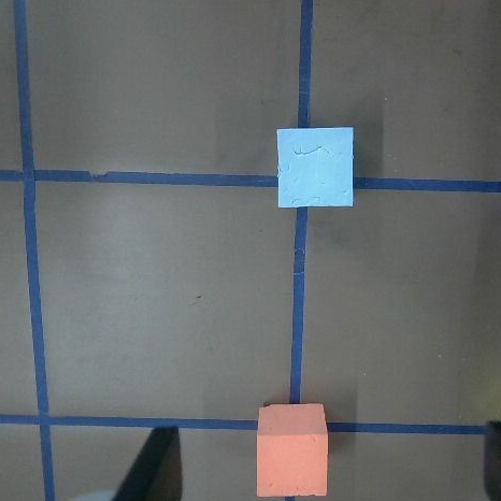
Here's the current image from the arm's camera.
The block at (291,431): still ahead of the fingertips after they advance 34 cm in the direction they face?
No
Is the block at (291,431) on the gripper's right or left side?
It's left for the block at (291,431).
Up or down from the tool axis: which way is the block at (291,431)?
It's down.
